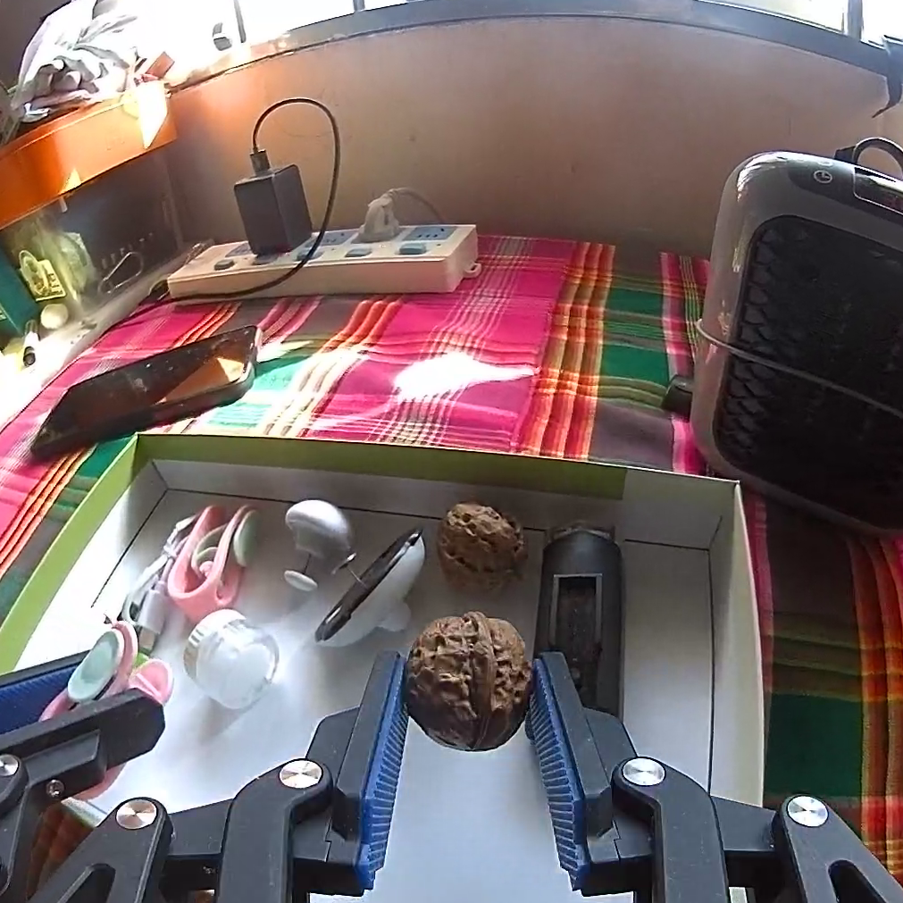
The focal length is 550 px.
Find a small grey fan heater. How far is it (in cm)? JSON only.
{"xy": [862, 312], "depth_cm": 12.7}
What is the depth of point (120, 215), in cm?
42.2
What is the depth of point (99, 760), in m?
0.10
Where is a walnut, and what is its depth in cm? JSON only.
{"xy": [470, 666], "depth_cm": 10.8}
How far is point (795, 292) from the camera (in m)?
0.14
